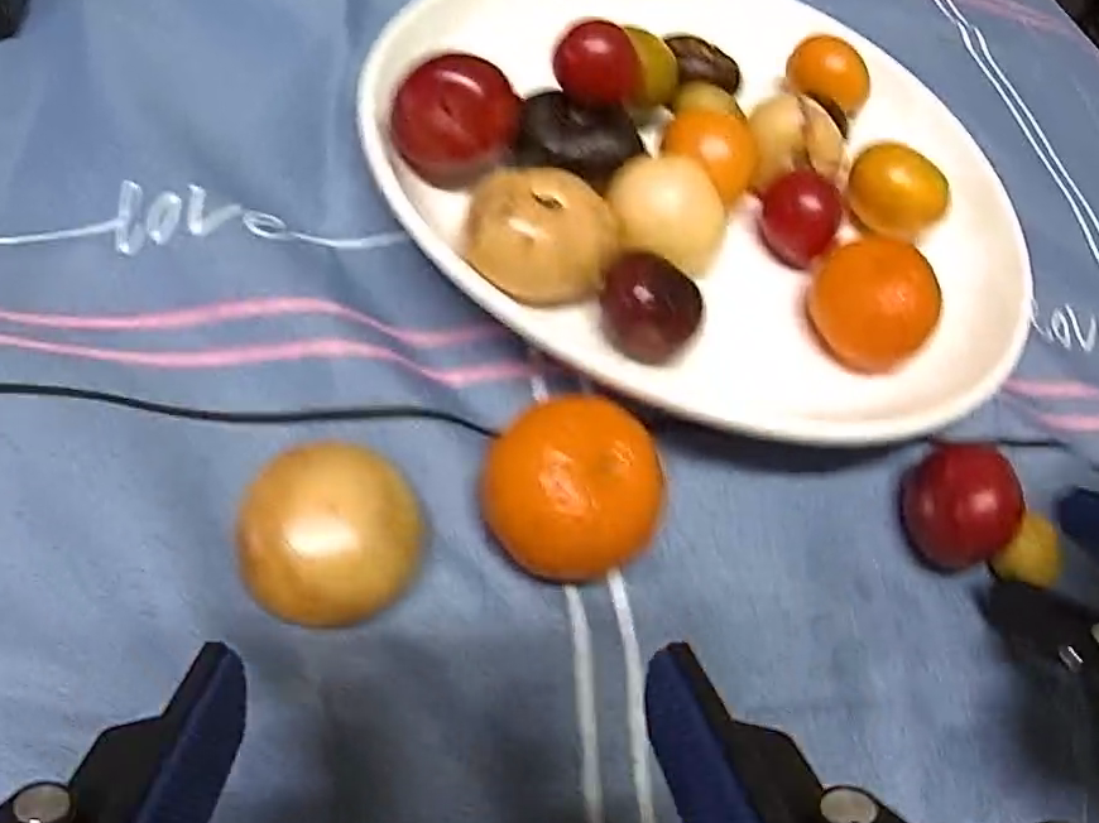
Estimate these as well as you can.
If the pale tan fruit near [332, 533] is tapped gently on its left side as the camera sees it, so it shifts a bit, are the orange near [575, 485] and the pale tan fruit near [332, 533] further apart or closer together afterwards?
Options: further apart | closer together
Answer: closer together
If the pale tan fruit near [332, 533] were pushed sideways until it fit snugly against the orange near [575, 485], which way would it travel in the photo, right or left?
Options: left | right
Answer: right
